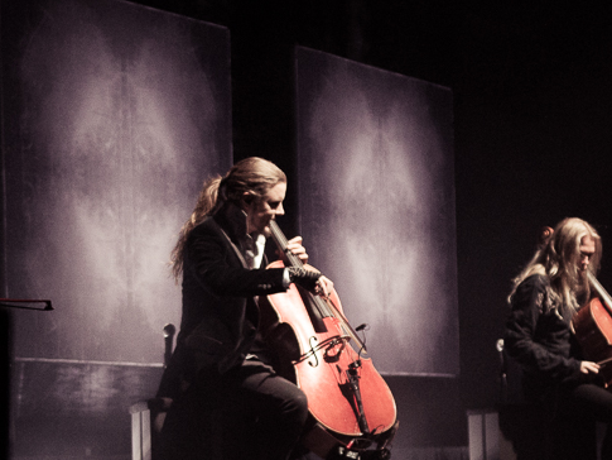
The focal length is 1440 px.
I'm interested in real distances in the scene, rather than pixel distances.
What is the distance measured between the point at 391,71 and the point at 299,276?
432 centimetres

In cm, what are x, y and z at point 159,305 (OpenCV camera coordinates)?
(-70, 36, 683)

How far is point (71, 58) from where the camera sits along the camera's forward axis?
21.3ft

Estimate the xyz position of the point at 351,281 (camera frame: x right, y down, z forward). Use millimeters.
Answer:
(244, 275, 7718)

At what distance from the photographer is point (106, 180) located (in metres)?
6.63

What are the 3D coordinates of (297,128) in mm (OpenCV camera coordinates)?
(-46, -526, 7499)

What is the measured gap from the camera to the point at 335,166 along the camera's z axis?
776cm

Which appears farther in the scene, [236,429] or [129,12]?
[129,12]

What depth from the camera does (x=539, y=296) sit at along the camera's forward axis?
661 centimetres

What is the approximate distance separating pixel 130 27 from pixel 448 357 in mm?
2841

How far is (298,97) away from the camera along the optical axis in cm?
751

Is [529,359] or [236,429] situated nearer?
[236,429]

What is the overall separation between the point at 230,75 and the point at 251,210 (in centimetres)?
258

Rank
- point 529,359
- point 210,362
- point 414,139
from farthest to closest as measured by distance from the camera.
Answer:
point 414,139 → point 529,359 → point 210,362

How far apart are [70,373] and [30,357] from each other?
2.15ft

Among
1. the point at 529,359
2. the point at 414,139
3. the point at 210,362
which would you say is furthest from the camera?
the point at 414,139

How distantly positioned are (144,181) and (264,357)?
2098 mm

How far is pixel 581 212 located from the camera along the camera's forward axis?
9458 millimetres

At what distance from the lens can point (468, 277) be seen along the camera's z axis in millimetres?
9560

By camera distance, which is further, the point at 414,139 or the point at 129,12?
the point at 414,139

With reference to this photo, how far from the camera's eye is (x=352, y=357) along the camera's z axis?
5049mm

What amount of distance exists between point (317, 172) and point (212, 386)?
113 inches

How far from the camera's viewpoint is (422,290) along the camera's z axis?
325 inches
